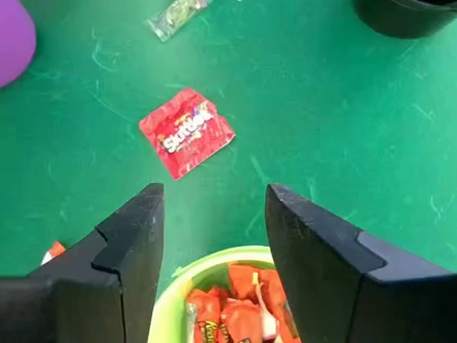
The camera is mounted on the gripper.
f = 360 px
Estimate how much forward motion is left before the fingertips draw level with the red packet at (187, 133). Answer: ~10.2 in
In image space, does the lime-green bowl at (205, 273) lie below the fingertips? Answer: yes
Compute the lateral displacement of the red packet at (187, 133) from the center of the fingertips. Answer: left by 0.5 in
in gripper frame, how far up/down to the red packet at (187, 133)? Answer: down by 2.5 in
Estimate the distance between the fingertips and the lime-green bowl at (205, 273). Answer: ~6.3 in
